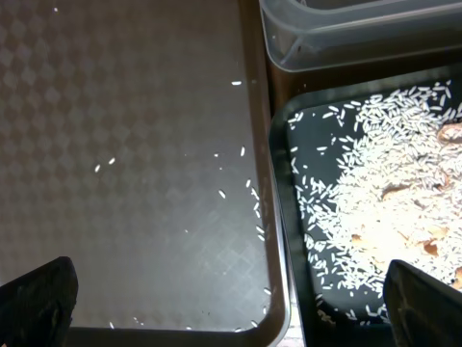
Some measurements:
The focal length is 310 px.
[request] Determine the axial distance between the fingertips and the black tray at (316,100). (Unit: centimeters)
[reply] 13.4 cm
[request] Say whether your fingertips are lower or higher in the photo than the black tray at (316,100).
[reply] lower
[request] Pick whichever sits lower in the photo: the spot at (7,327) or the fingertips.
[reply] the spot at (7,327)
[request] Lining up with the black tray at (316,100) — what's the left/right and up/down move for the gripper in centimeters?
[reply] 5.8 cm to the right, 2.9 cm up
